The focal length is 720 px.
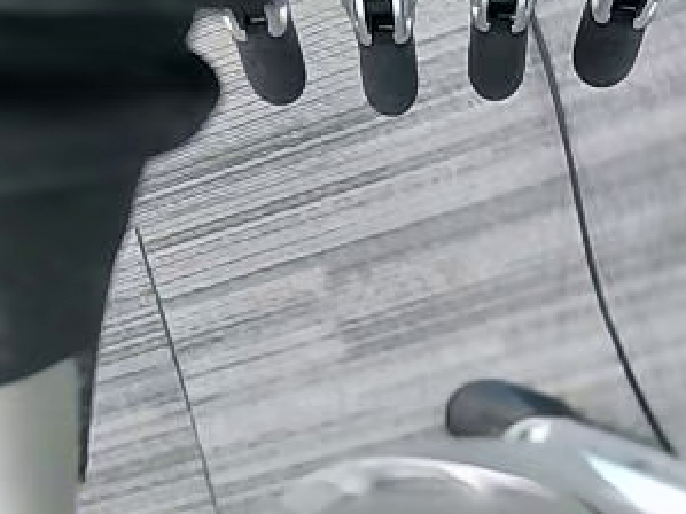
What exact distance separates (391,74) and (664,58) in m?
0.470

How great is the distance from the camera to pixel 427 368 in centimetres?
60.2

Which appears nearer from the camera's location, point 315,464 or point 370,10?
point 370,10

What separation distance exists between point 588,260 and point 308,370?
0.251 metres

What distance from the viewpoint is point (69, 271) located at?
6.3 cm

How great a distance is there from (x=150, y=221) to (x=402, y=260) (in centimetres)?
23.1

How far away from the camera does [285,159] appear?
62.9 centimetres

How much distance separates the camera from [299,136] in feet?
2.056

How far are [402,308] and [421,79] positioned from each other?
19.4 centimetres

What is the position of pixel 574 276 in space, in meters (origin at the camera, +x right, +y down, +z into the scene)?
(0.187, 0.016, 0.579)

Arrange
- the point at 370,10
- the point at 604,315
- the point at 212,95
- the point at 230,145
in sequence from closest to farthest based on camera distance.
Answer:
the point at 212,95, the point at 370,10, the point at 604,315, the point at 230,145

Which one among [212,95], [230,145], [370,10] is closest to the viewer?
[212,95]

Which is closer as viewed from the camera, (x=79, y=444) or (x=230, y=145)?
(x=79, y=444)

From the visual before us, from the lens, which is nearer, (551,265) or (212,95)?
(212,95)

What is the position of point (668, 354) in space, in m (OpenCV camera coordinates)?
(0.258, 0.077, 0.567)

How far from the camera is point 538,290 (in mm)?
584

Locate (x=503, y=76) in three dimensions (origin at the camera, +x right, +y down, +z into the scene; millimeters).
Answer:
(43, -48, 191)

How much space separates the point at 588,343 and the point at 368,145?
244 mm

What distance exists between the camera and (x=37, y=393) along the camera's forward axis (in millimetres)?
65

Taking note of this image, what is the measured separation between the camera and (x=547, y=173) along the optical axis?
1.916 feet

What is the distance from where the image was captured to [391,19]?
16.2 cm

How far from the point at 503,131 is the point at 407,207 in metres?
0.101

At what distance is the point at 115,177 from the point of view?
0.204ft
